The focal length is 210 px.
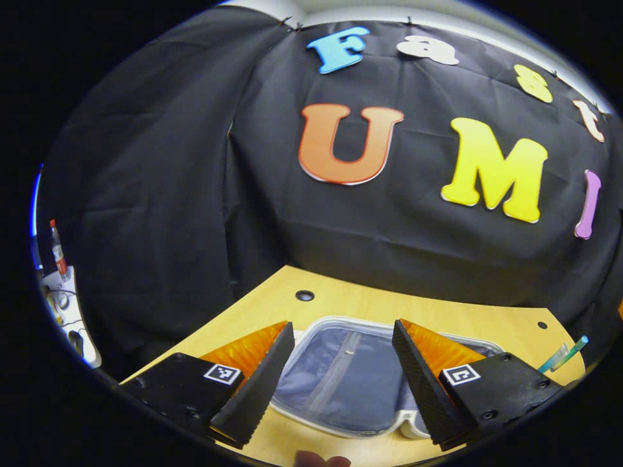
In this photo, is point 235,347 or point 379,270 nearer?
point 235,347

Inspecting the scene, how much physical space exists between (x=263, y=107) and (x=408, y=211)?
1.893 feet

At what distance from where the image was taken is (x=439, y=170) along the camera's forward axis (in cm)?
42.2

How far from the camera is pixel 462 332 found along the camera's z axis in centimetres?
34.9

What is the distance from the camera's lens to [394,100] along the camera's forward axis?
42.6 cm

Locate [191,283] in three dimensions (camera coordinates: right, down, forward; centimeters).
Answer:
(-40.5, 17.8, 57.6)

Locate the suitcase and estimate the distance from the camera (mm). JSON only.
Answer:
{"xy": [344, 376], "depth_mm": 229}

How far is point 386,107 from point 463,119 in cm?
21.9

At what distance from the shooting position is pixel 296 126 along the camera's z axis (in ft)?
1.77

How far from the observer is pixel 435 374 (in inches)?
2.31

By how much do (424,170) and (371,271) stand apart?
0.35 m

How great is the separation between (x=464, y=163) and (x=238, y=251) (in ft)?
2.47

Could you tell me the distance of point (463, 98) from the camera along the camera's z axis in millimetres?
331

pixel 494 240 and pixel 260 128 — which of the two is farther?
pixel 260 128

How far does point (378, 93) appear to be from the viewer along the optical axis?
0.44 m

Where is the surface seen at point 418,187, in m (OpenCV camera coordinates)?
(0.265, -0.134, 0.456)

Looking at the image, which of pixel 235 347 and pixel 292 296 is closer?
pixel 235 347

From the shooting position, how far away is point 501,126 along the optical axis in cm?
30.3
